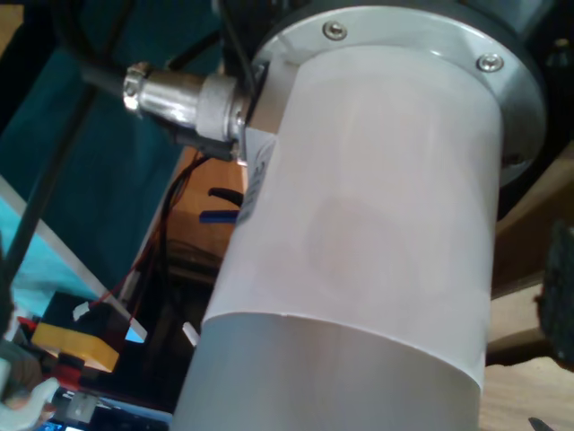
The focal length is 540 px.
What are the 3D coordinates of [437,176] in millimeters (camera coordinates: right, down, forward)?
(46, -13, 166)

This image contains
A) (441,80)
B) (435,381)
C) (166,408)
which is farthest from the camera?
(166,408)

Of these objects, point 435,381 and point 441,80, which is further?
point 441,80

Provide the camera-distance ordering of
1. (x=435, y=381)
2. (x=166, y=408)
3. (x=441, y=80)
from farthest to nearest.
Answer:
(x=166, y=408) → (x=441, y=80) → (x=435, y=381)

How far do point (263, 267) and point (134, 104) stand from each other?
0.328 feet

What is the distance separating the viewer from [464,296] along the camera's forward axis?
15.6cm

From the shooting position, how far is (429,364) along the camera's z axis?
141mm

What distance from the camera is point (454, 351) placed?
0.15 meters

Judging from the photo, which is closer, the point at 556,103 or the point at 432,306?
the point at 432,306

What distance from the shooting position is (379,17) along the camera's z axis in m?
0.18

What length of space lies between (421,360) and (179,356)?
216.6cm

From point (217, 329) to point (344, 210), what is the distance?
0.163 feet

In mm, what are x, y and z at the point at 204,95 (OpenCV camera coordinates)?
(-31, -47, 209)

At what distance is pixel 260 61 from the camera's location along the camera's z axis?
0.21m

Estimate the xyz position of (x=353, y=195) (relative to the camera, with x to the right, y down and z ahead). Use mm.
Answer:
(20, -7, 159)

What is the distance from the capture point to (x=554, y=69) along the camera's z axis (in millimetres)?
194

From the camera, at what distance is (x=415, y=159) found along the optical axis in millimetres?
166

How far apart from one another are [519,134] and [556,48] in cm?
3.9

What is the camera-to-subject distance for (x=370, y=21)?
0.19m

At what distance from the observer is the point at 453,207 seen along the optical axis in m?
0.16

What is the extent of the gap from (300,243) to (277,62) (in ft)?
0.28

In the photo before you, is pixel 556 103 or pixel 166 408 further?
pixel 166 408
